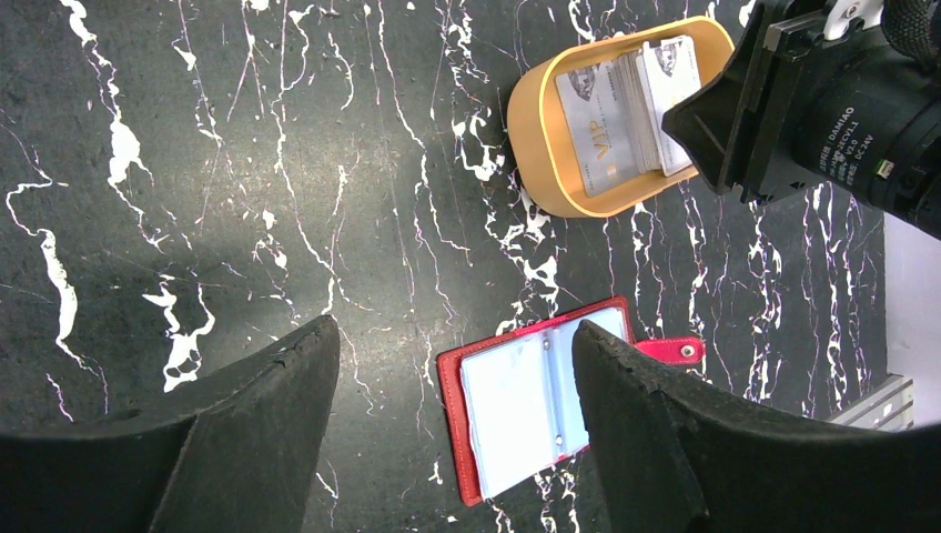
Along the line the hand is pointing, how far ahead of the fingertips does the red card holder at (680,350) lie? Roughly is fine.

106 mm

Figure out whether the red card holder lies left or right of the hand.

right

